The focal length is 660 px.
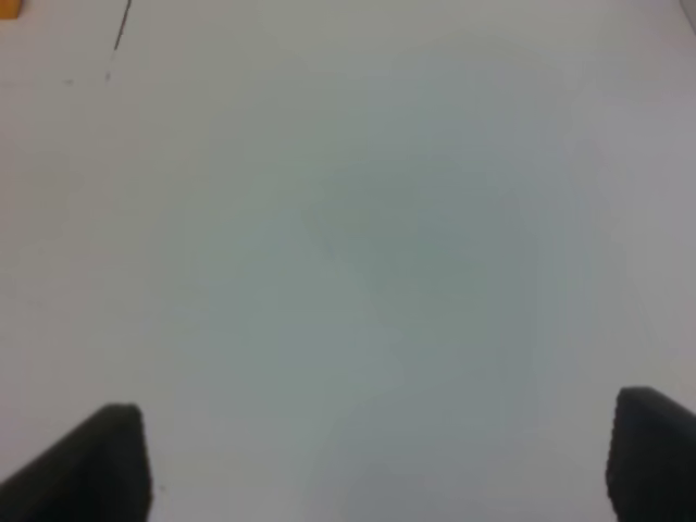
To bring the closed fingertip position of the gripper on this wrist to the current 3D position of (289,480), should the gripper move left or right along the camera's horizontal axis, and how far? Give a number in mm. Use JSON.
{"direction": "left", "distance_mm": 33}

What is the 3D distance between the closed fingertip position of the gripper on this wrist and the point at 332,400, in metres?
0.242

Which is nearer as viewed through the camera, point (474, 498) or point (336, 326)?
point (474, 498)

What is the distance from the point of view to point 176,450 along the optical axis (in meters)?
0.340

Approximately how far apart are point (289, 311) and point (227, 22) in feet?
0.927

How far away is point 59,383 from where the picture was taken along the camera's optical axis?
1.177 feet

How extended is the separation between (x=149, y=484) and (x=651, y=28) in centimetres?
55.8

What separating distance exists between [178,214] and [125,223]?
0.033 meters

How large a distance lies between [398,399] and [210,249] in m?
0.151

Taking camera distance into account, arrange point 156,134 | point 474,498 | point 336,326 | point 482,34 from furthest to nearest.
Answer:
point 482,34 > point 156,134 > point 336,326 > point 474,498

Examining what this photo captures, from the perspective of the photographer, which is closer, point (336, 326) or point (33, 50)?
point (336, 326)

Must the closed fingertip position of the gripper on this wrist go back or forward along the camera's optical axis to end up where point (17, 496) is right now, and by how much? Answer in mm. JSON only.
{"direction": "back", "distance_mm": 34}

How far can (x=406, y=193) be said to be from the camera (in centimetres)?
44.5

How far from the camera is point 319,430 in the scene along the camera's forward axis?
348 millimetres

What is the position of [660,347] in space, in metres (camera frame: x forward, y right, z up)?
(0.380, 0.176, -0.049)

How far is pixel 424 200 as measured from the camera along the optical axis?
1.447 ft

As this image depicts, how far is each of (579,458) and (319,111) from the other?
293mm

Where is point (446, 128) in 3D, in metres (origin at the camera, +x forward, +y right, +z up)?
(0.480, 0.069, 0.096)

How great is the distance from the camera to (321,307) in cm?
39.2

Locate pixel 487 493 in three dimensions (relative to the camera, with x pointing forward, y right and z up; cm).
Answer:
(33.2, 6.8, -11.5)

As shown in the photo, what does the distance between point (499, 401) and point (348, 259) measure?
124 millimetres

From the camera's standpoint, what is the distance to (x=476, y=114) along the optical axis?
488 mm

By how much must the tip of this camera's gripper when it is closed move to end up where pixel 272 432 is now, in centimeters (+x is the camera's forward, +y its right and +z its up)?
(22.7, -4.3, -5.9)

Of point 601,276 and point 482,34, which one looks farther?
point 482,34

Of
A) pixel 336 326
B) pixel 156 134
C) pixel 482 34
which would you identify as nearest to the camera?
pixel 336 326

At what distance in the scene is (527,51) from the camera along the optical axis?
0.529 meters

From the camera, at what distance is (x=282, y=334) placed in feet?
1.249
